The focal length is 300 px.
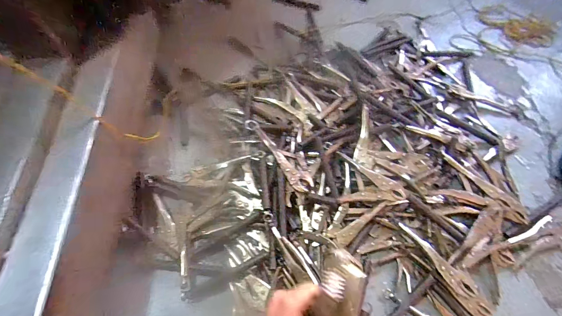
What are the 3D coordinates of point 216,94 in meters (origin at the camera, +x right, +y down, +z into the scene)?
(-0.213, -0.210, 0.974)

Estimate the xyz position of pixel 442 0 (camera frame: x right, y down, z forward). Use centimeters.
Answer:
(65.5, -64.0, 120.2)

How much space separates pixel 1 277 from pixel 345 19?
1231 mm

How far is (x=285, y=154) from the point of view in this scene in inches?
31.40

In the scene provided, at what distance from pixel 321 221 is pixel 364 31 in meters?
0.788

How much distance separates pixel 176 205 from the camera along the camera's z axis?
790 mm

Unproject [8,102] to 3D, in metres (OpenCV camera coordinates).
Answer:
(-0.550, -0.113, 0.597)

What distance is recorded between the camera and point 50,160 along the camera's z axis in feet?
1.828

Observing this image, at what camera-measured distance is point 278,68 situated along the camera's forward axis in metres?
0.999

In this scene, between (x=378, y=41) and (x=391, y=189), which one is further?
(x=378, y=41)

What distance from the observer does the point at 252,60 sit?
103.8 cm

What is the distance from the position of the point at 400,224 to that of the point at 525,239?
1.020 ft

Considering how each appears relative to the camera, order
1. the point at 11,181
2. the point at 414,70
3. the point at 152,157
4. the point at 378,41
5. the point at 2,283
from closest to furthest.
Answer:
the point at 2,283, the point at 11,181, the point at 152,157, the point at 414,70, the point at 378,41

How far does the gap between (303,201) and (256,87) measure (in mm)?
425

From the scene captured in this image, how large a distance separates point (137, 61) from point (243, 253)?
633 millimetres

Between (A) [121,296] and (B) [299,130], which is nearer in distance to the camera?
(A) [121,296]

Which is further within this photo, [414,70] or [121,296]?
[414,70]

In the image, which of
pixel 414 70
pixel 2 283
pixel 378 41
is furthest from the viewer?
pixel 378 41

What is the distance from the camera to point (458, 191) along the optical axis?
2.470ft

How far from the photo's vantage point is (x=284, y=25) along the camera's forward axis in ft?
3.716

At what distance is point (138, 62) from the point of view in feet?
2.875

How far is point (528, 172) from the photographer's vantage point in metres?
0.832

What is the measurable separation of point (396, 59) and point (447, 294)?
74.4 centimetres
